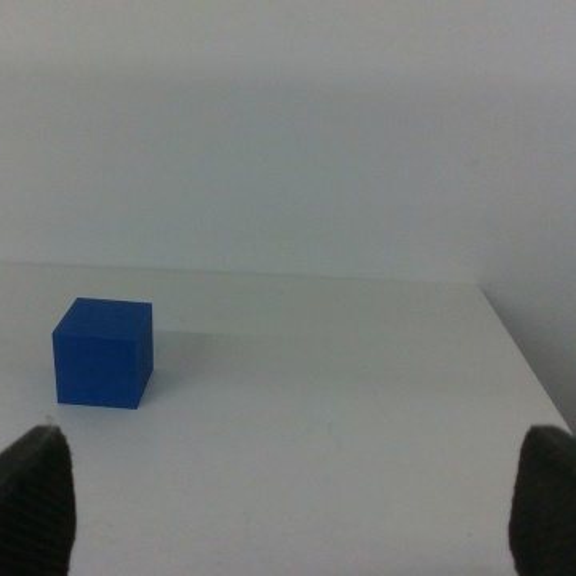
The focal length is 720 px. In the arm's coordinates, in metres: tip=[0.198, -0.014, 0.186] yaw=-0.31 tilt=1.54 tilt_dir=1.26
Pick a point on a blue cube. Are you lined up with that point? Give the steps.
Blue cube: pixel (104, 328)
Where the gripper would land if it went straight down: below the image
Gap right in the image ~ -0.095 m
Gap up in the image ~ 0.302 m
Image right, in the arm's axes = (cos(yaw), sin(yaw)) = (cos(-0.31), sin(-0.31)) = (0.952, -0.305)
Image up, in the arm's axes = (-sin(yaw), cos(yaw)) = (0.305, 0.952)
Move = gap right * image right + gap up * image up = -0.095 * (0.952, -0.305) + 0.302 * (0.305, 0.952) = (0.002, 0.316) m
Target = tip + move = (0.198, -0.014) + (0.002, 0.316) = (0.200, 0.302) m
Distance to move = sqrt(0.002**2 + 0.316**2) = 0.316 m
Lined up (within 0.02 m)? 0.316 >= 0.02, so no
